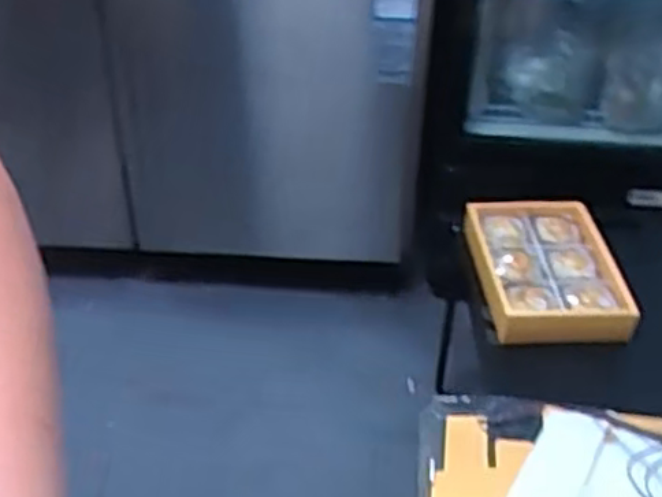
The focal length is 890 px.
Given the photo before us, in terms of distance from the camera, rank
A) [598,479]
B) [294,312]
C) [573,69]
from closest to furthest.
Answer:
[598,479] → [573,69] → [294,312]

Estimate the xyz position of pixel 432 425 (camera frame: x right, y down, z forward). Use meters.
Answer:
(0.126, 0.218, 1.096)

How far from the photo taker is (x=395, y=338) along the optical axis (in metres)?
1.95

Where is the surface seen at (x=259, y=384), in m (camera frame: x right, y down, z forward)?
(-0.144, 0.271, 1.789)

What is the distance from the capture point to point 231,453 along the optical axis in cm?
164.5

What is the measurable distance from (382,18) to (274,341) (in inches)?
28.47

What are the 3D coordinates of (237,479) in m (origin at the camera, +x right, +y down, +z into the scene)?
(-0.169, 0.416, 1.603)

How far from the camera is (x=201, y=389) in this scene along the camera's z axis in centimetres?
174.7

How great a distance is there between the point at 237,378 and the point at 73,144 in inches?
23.35

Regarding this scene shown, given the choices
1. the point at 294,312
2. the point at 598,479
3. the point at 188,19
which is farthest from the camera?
the point at 294,312

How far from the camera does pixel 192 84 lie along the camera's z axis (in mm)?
1747

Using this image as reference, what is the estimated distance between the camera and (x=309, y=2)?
1.57m

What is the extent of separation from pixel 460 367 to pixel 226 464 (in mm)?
563

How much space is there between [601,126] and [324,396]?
79.0 centimetres

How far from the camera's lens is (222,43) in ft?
5.47

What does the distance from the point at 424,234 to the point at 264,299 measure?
0.40m

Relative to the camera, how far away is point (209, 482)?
1592 millimetres

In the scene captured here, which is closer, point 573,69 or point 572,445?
point 572,445

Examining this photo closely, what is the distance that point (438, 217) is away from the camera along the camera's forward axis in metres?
1.86

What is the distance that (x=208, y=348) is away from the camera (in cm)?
185.8

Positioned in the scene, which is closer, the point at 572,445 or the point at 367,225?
the point at 572,445

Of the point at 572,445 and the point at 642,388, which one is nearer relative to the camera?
the point at 572,445

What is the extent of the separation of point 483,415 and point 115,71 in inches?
40.46
